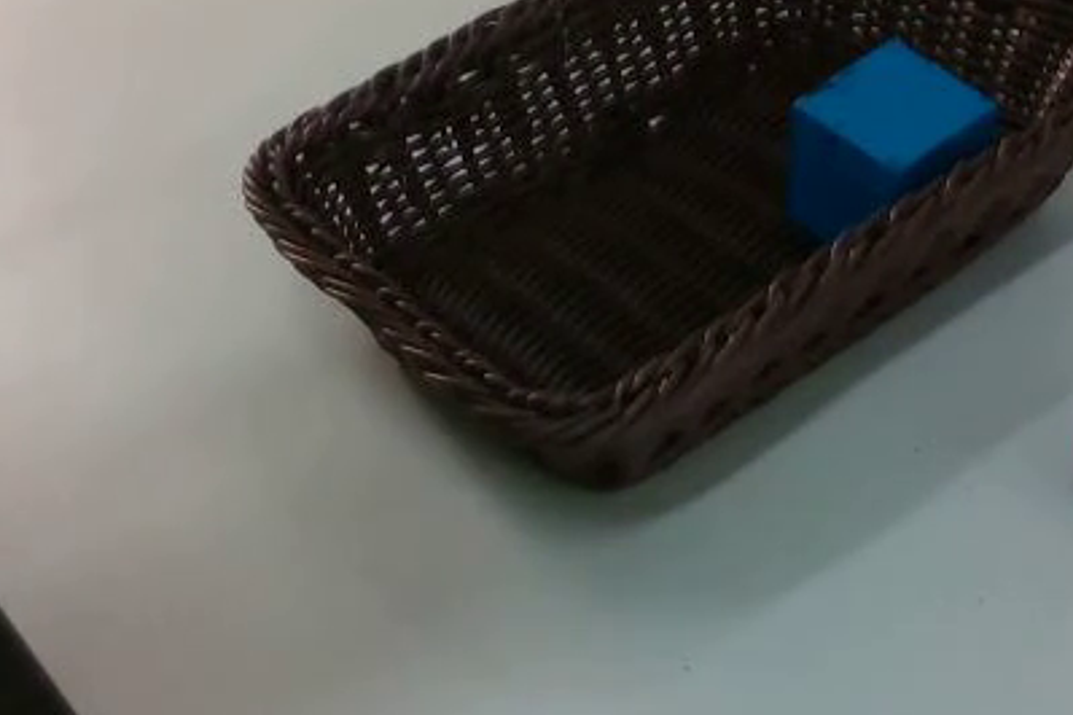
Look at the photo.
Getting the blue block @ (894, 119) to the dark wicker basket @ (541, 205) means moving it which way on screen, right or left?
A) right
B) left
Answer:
B)
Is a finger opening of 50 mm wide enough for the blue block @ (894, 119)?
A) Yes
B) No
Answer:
B)
